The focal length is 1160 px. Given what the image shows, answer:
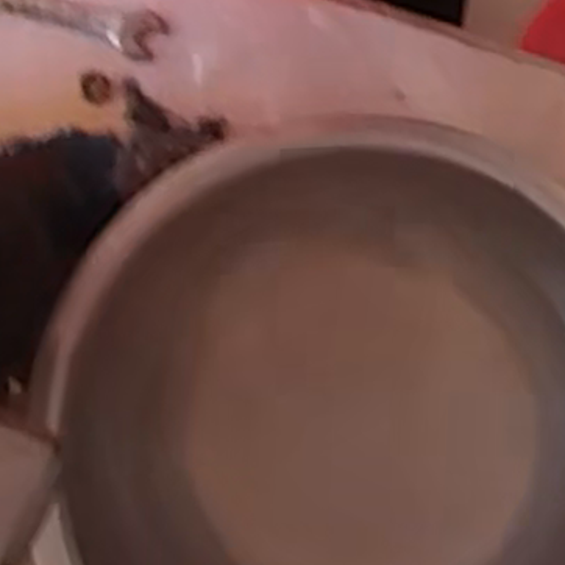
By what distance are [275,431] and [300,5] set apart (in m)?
0.246

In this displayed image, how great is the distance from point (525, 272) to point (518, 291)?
1.1 cm

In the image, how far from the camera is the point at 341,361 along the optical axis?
641 mm

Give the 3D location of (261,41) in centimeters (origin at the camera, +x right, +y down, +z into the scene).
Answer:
(-1.2, -14.1, 68.0)

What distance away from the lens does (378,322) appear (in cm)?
63.9

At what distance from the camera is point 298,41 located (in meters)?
0.682

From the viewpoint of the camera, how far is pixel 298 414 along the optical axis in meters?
0.639

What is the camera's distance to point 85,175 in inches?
25.62

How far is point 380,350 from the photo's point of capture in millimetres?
641

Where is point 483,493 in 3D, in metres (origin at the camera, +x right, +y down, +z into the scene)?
(0.109, 0.115, 0.635)

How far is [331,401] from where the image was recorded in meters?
0.642

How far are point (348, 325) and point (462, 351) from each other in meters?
0.064

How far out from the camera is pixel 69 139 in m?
0.661

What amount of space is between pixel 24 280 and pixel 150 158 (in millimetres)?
90

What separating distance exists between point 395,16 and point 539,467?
272 mm

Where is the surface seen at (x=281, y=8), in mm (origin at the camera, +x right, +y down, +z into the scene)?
(-1, -161, 679)

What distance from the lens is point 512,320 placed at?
2.066 ft

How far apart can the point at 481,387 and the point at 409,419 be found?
1.69 inches
